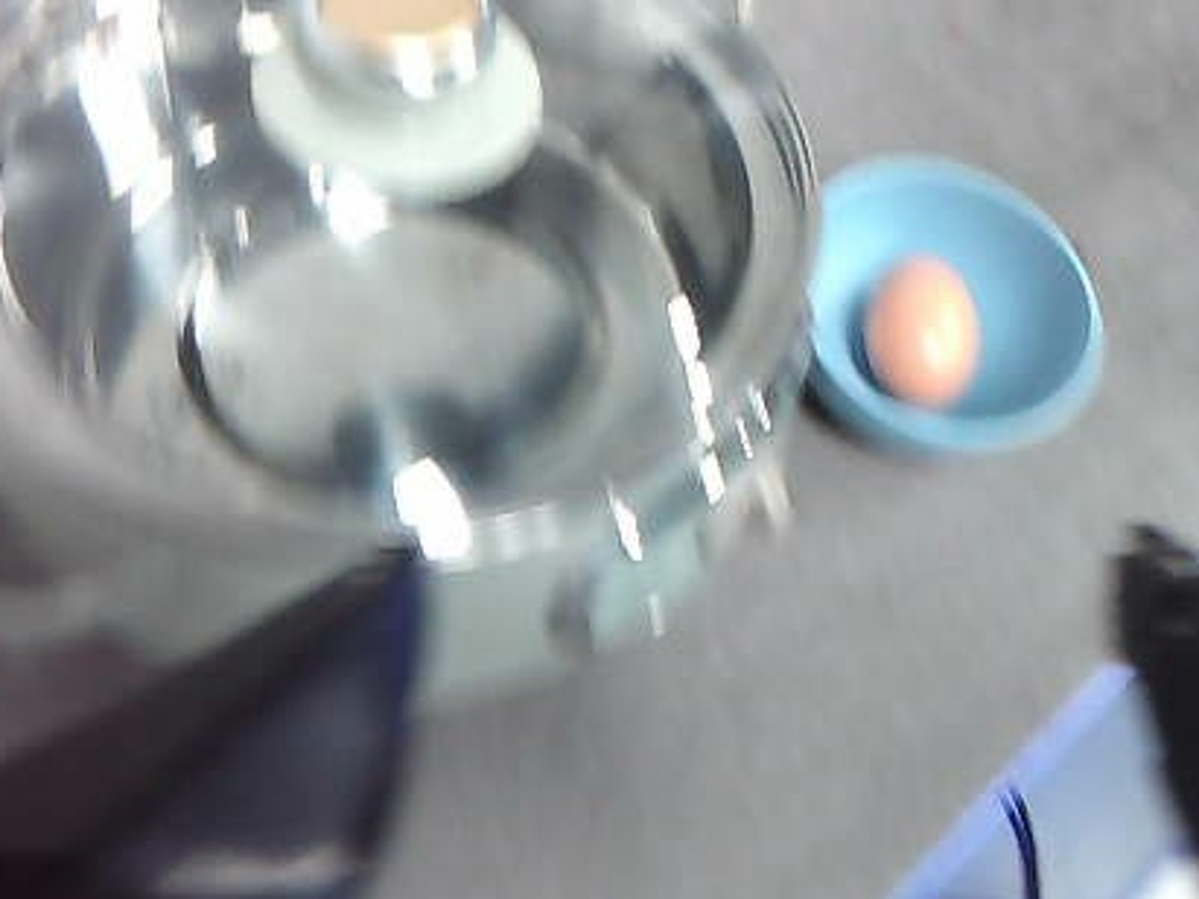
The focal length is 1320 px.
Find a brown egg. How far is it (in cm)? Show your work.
Pixel: (923, 319)
Opposite edges: (864, 331), (978, 331)
Size in the image = 978 − 864 = 114 px
True size ≈ 4.3 cm
Distance = focal length × true size ÷ size in the image = 1320 × 4.3 ÷ 114 = 49.8 cm
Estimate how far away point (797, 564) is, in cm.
47.6
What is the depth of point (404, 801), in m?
0.408
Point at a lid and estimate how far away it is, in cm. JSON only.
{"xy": [339, 179], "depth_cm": 33.2}
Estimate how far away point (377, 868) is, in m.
0.396
